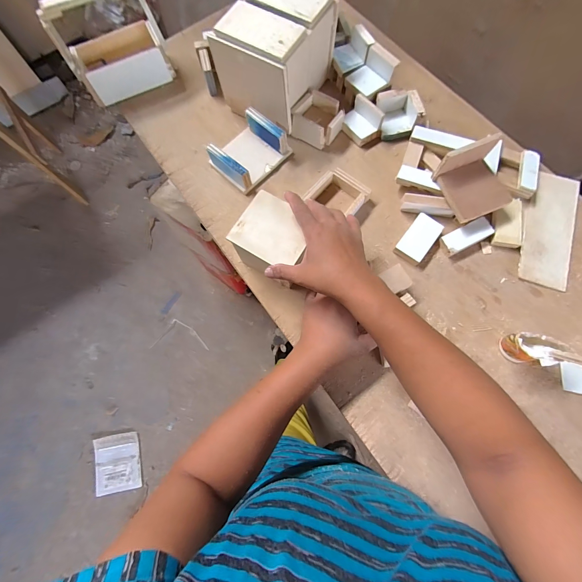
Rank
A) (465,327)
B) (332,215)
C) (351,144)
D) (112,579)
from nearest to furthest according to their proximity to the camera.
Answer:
(112,579) < (332,215) < (465,327) < (351,144)

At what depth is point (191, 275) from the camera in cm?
130.1

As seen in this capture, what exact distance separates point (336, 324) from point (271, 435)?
0.157 metres

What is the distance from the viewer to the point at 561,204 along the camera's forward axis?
19.04 inches

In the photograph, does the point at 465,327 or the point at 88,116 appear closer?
the point at 465,327

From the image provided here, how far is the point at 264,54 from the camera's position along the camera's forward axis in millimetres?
430

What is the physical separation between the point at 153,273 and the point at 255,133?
96.6cm

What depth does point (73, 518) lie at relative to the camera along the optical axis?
3.580 feet

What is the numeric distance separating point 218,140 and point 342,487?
1.906 ft

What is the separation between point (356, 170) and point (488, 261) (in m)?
0.262

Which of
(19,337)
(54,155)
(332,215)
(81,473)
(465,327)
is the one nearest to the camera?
(332,215)

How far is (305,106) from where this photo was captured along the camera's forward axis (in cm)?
52.9

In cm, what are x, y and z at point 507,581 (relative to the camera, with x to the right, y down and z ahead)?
(15.0, 20.1, 20.7)

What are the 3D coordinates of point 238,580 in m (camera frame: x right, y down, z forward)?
(-0.034, 0.186, 0.192)

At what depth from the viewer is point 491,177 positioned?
1.512 ft

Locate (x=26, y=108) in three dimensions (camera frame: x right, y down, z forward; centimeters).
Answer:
(-135.5, -93.7, 153.2)

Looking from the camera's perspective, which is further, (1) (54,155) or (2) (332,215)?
(1) (54,155)

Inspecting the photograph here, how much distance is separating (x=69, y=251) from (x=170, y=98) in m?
1.116

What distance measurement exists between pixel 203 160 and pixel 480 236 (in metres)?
0.489

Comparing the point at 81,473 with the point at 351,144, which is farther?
the point at 81,473

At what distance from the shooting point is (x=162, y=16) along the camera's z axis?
1.528 metres

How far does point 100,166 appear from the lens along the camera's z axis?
1486 millimetres

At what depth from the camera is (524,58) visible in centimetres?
59.3
